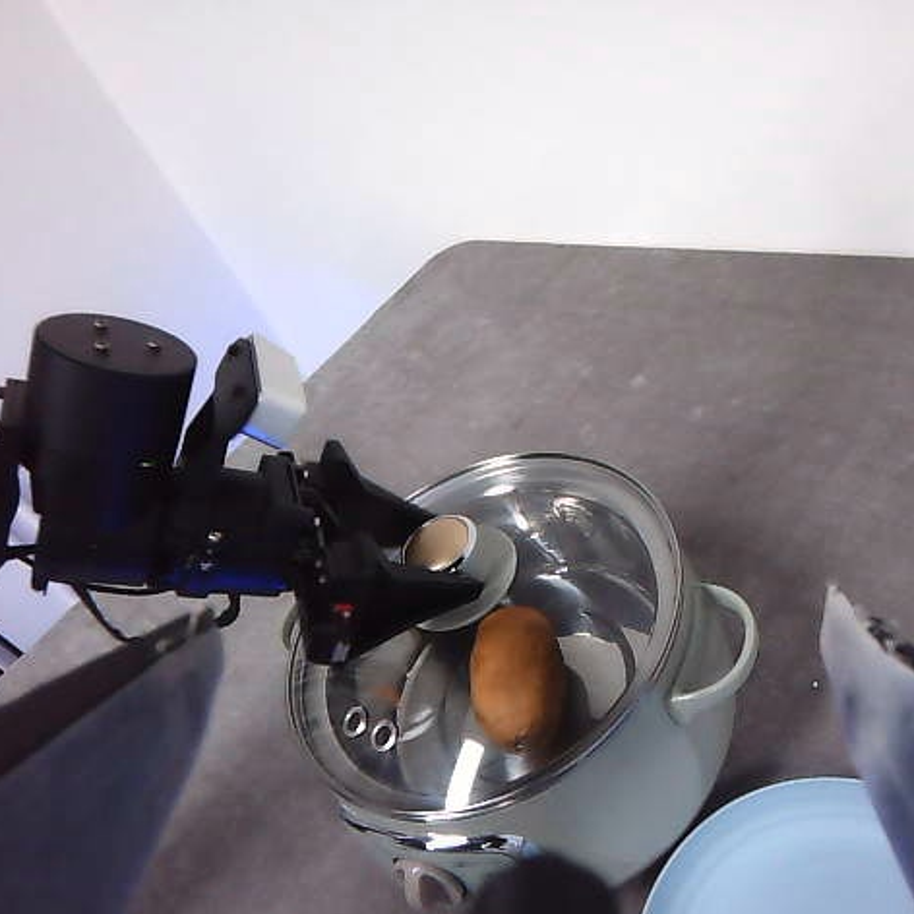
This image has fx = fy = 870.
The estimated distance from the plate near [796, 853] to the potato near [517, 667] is 18 cm.
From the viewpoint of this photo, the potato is 49 cm away.
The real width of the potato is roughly 5 cm.
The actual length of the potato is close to 8 cm.
